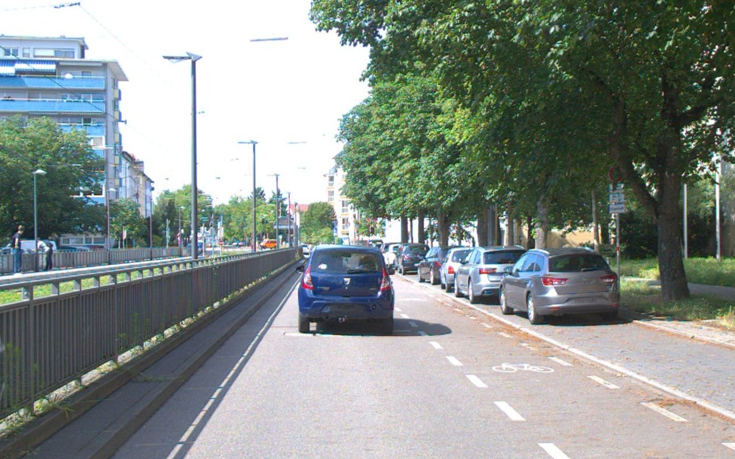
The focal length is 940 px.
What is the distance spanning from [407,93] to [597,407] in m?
34.3

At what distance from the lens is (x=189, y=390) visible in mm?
10002

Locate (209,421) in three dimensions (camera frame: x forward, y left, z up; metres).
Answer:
(8.25, 1.37, -1.60)

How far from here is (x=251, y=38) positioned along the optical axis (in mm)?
32705

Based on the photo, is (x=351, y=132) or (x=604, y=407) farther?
(x=351, y=132)

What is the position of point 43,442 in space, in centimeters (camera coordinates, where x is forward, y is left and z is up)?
(664, 227, -142)

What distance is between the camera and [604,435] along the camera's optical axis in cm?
778

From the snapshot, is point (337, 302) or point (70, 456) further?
point (337, 302)

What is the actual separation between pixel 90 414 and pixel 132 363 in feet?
7.50

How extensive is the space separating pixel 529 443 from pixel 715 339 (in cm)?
814

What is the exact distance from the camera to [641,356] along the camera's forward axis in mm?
12994

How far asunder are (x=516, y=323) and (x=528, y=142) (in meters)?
5.52

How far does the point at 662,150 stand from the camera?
22.7 metres

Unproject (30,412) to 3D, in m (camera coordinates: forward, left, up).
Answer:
(6.84, 2.42, -1.26)

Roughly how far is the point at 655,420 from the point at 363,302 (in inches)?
306

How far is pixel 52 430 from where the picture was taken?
6.89 m

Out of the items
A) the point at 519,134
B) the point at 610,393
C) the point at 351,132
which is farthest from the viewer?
the point at 351,132

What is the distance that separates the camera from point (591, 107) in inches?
828

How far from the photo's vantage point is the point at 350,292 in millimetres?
15872

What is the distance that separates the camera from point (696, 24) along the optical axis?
15.2 meters

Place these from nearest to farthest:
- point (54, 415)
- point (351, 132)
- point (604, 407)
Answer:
point (54, 415) → point (604, 407) → point (351, 132)

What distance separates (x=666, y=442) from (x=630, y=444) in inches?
11.5

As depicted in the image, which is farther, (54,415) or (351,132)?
(351,132)
